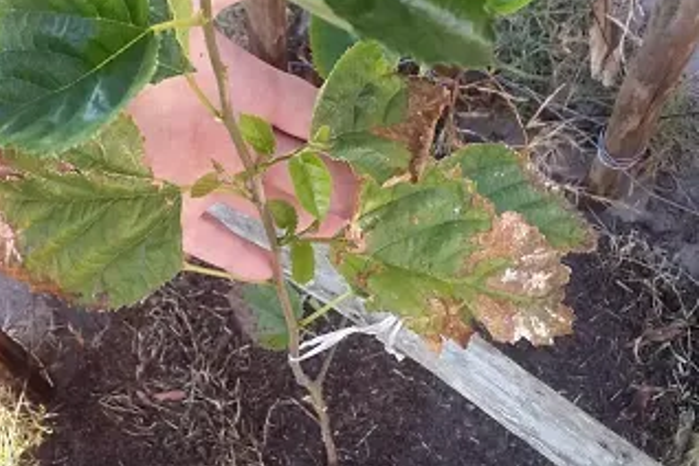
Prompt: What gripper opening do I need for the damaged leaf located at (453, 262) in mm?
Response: approx. 91 millimetres

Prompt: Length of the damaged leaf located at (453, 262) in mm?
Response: approx. 142 millimetres

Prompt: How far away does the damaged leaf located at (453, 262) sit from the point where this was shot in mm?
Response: approx. 1032 millimetres

